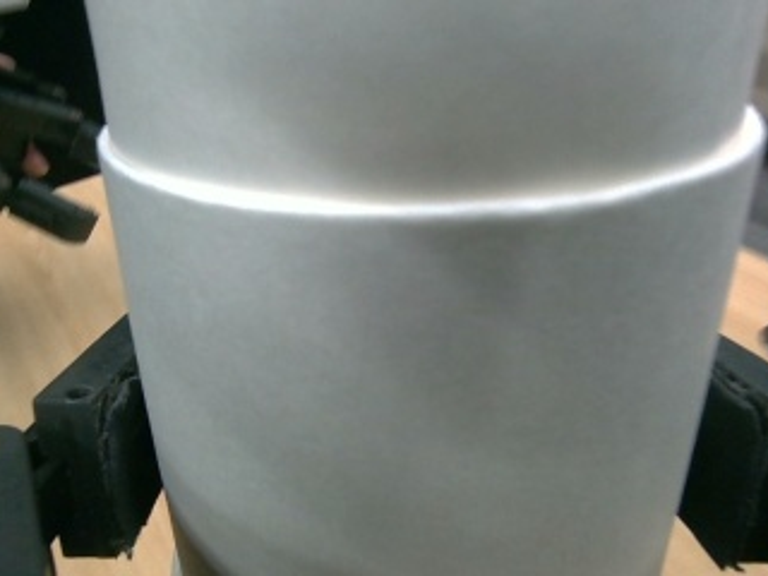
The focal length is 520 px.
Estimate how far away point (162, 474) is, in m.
0.070
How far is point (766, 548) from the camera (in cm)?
6.8
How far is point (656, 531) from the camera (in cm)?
6.4
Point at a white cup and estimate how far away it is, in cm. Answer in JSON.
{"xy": [433, 301], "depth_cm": 4.1}
